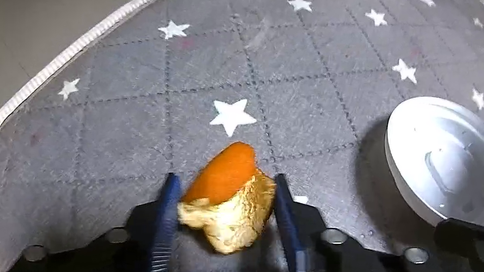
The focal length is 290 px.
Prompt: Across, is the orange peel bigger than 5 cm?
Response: no

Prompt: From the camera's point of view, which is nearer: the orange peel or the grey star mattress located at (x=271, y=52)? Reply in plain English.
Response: The orange peel.

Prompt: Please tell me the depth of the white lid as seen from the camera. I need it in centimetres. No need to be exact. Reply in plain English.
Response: The camera is 13 cm from the white lid.

